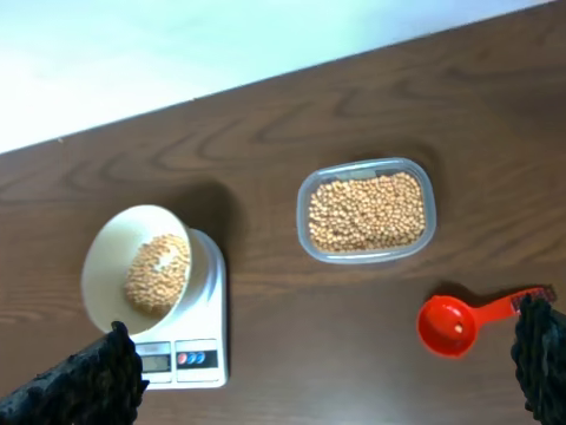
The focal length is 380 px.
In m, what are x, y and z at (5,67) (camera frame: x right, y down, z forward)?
(-0.410, -0.215, 0.597)

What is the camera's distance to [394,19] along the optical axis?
0.52m

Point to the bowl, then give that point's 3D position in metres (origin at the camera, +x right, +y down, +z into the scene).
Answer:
(142, 270), at (-0.200, 0.084, 0.565)

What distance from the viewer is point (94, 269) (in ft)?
1.77

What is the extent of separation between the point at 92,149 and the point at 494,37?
706 mm

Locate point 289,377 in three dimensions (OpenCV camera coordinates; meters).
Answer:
(0.009, 0.211, 0.491)

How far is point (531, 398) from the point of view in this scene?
0.08 m

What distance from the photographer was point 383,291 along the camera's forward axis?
1.560ft

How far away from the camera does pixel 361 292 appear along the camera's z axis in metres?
0.49

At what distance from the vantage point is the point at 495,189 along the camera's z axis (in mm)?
458

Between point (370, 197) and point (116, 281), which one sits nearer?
point (370, 197)

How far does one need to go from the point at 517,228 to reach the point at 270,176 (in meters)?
0.34

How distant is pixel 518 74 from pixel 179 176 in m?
0.53

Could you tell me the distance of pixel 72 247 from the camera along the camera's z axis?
69.4 centimetres

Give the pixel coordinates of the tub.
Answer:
(366, 213)

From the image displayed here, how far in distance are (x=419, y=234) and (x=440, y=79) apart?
0.805 ft

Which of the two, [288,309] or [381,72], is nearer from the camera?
[288,309]

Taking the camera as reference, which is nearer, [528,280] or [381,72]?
[528,280]

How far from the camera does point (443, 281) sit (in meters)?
0.45
